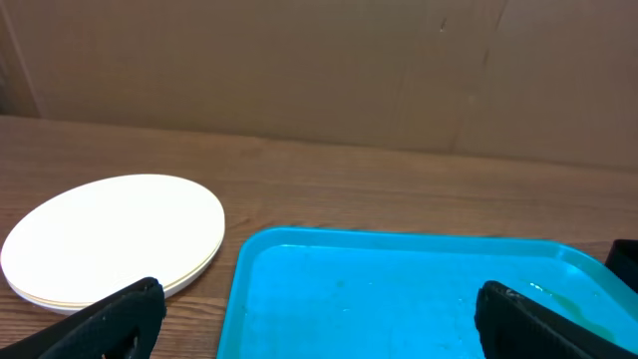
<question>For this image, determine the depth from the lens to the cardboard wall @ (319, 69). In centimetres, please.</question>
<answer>~55.4 cm</answer>
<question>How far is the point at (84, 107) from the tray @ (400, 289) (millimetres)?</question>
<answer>~612 mm</answer>
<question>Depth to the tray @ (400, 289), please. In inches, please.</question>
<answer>~12.7 in</answer>
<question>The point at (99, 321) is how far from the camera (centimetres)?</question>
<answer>~6.9 cm</answer>
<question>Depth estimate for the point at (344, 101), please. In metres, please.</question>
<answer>~0.587 m</answer>
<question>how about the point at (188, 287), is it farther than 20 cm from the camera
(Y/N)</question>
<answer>Y</answer>
